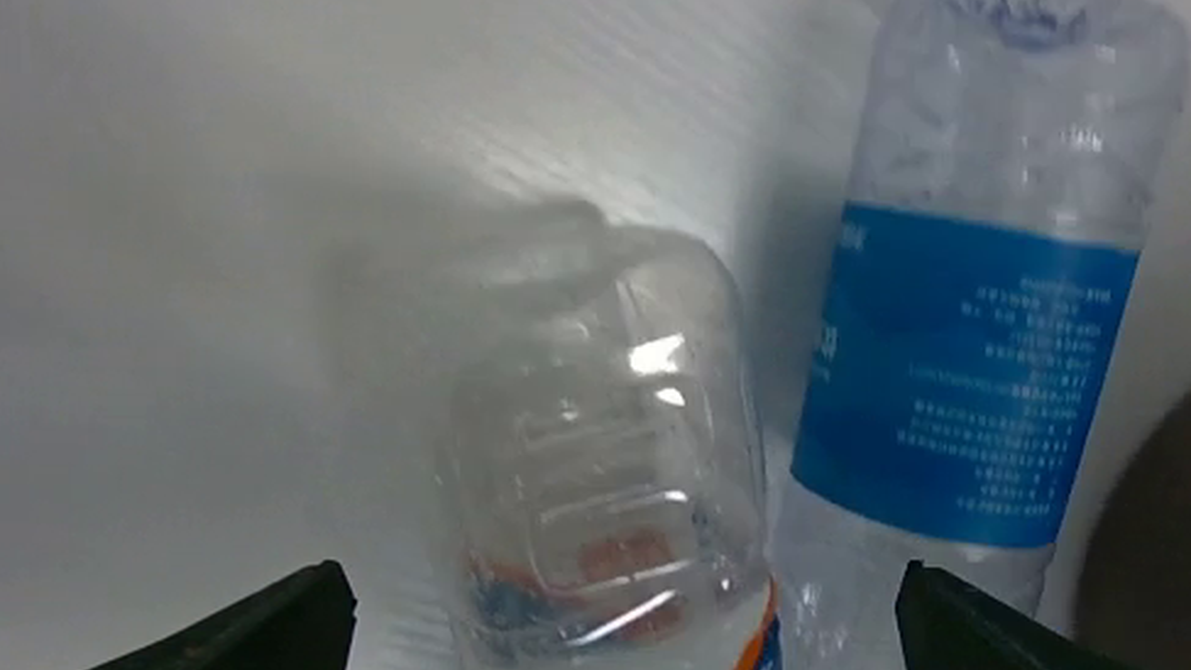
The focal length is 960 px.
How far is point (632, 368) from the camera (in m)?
0.228
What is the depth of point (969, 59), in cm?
19.2
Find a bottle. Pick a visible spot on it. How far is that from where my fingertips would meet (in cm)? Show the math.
Where the fingertips would meet: at (621, 585), depth ≈ 14.9 cm
Bottle: at (1028, 96), depth ≈ 18.7 cm
Ahead = object depth − fingertip depth = 18.7 − 14.9 = 3.8 cm
Right of the fingertips ≈ 7.8 cm
Down from the fingertips ≈ -9.1 cm
Total distance = √(ahead² + right² + down²) = √(3.8² + 7.8² + (-9.1)²) = 12.6 cm
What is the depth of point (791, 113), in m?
0.221
